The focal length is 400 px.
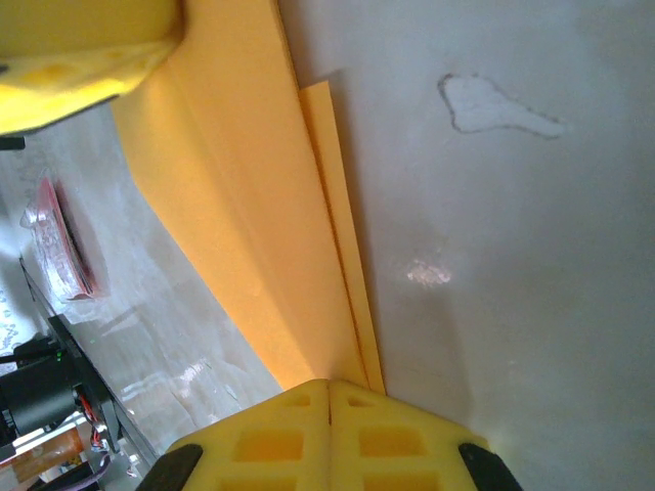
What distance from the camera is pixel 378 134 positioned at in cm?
6.4

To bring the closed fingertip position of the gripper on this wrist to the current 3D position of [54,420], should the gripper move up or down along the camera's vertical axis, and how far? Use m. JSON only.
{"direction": "down", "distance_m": 0.132}

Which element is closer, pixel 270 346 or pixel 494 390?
pixel 494 390

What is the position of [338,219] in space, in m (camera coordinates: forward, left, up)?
(0.075, -0.002, 0.006)

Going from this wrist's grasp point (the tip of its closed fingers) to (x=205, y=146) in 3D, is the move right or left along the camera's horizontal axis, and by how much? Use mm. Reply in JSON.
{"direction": "left", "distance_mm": 32}

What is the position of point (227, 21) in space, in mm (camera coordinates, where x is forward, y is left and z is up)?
(78, 20, 45)

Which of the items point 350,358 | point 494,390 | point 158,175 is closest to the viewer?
point 494,390

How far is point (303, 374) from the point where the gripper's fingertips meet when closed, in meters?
0.009

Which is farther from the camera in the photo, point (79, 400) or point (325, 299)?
point (79, 400)

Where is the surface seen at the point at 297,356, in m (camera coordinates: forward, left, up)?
(0.097, 0.007, -0.026)

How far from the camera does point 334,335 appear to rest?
8.4 centimetres

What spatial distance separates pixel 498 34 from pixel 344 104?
0.027 meters

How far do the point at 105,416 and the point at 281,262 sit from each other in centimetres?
35.1

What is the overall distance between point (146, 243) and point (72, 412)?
0.342 m

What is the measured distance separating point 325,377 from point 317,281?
0.078ft

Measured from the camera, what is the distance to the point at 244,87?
0.080 m

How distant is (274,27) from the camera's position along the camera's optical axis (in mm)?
70

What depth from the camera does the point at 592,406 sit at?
0.052 meters

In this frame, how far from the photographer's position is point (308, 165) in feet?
0.244

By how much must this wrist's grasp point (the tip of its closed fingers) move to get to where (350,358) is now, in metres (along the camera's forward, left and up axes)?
(-0.011, -0.004, 0.013)

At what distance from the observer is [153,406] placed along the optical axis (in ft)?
0.779

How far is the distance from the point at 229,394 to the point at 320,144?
4.14 inches

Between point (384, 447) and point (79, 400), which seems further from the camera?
point (79, 400)

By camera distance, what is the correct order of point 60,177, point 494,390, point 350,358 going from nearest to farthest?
1. point 494,390
2. point 350,358
3. point 60,177

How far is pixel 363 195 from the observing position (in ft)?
0.230

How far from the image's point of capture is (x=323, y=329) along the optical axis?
0.086 m
